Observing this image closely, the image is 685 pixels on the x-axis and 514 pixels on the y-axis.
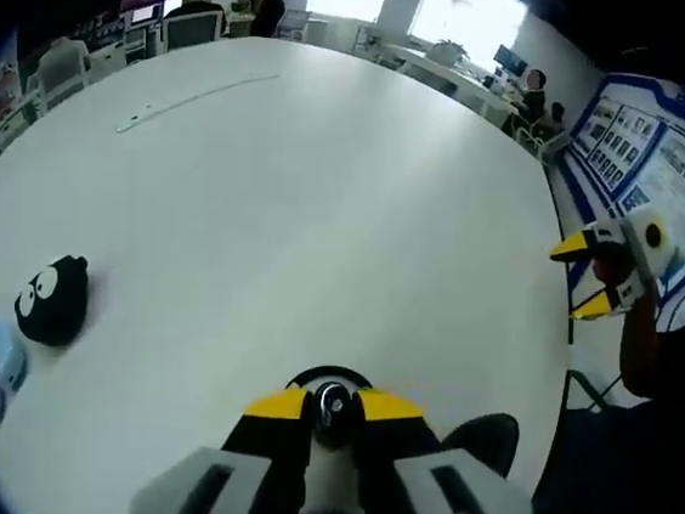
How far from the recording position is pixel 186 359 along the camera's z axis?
11.3cm

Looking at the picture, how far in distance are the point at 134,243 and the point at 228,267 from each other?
0.266 feet

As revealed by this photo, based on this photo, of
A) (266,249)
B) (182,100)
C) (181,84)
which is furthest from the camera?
(181,84)

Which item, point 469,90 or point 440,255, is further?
point 469,90

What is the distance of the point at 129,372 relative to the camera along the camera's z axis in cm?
9.6

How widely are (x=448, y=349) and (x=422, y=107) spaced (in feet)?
1.508

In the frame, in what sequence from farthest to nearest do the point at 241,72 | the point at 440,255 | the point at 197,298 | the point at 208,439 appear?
the point at 241,72 → the point at 440,255 → the point at 197,298 → the point at 208,439

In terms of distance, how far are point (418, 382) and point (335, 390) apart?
5.6cm

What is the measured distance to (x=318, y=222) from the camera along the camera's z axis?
0.619 ft

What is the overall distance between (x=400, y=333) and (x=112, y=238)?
222 millimetres

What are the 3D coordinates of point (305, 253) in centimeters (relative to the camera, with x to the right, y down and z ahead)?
(-2.5, -0.2, 17.1)

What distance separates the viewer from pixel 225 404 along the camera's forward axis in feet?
0.348

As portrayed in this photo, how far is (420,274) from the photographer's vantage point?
185mm

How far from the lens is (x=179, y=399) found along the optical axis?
0.325ft

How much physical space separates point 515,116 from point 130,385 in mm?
3304

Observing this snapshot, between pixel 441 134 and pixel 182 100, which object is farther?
pixel 441 134

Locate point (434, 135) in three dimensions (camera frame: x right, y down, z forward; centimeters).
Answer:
(14.4, -19.0, 35.0)

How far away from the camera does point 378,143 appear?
28.3cm

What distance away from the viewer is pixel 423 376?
0.140m

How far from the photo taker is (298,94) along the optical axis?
33.2 centimetres

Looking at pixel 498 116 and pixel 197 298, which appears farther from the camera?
pixel 498 116

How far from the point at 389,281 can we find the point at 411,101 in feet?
1.427

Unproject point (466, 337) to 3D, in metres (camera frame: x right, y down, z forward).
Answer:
(0.090, 0.056, 0.163)
